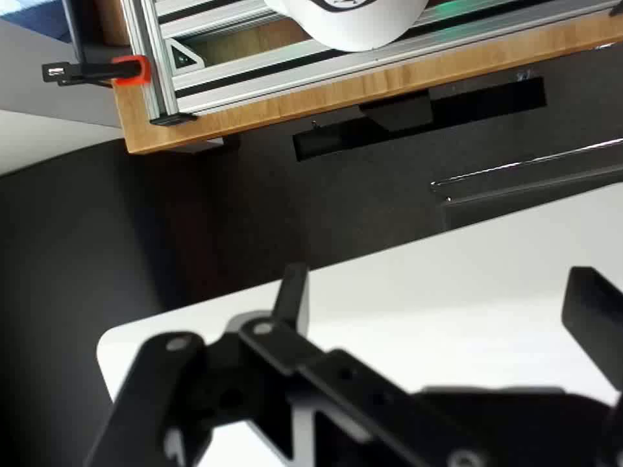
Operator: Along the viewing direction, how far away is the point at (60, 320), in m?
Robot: about 1.079 m
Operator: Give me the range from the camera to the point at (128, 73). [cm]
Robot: about 50.4 cm
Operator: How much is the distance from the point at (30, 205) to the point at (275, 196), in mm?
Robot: about 602 mm
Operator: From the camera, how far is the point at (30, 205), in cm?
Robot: about 106.0 cm
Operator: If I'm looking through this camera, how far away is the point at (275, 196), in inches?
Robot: about 55.2 in
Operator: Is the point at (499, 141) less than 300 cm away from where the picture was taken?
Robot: yep
